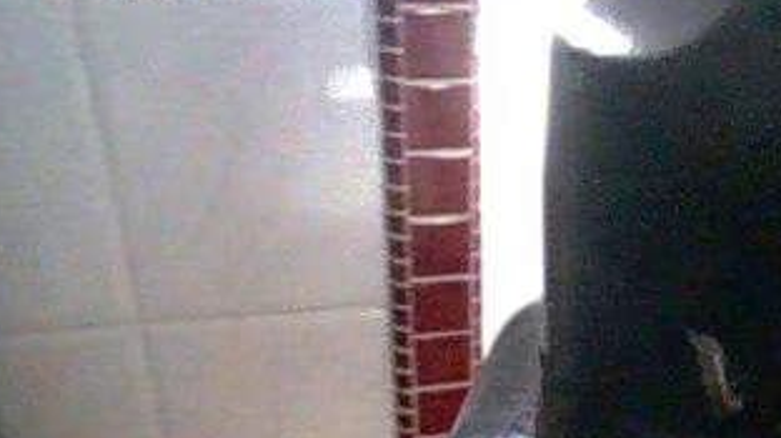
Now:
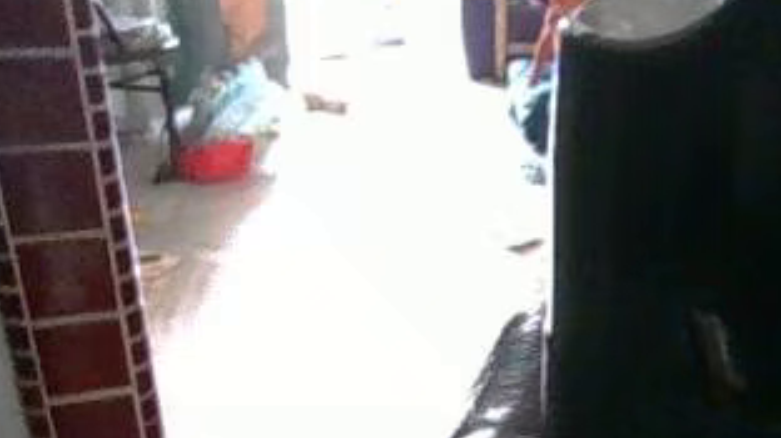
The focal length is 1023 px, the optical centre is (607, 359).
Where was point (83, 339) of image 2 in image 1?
[438, 100]
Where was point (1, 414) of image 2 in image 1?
[366, 160]
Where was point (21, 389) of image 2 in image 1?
[386, 142]
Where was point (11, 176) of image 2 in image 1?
out of view
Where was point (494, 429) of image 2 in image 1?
on the gripper
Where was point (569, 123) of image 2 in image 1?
on the gripper
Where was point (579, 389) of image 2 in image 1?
on the gripper
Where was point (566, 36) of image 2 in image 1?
on the gripper
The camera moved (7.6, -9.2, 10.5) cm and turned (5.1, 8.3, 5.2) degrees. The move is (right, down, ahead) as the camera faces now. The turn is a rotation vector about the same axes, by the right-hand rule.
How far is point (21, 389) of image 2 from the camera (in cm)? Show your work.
Match in image 1: (386, 142)
Lens distortion: small
Without the rotation = (386, 142) rotated by (-5.1, -8.3, -5.2) degrees = (214, 256)
Shift in x = 214 − 21 = 193 px
Pixels from centre = 214 − 607 = -393 px
Depth = (focal length × move right − pixels from centre × move ahead) ÷ shift = (1023 × 7.6 − (-393) × 10.5) ÷ 193 = (7774.8 − (-4126.5)) ÷ 193 = 11901.3 ÷ 193 = 61.7 cm
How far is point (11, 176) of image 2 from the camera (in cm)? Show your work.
Match in image 1: out of view, so can't triangulate
Estimated depth ≈ 55.4 cm
